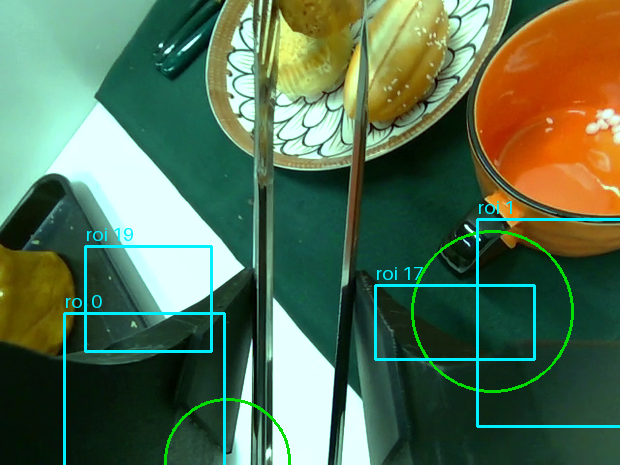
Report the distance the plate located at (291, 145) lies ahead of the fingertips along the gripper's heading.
12.3 cm
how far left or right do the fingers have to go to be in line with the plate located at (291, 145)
left by 1.3 cm
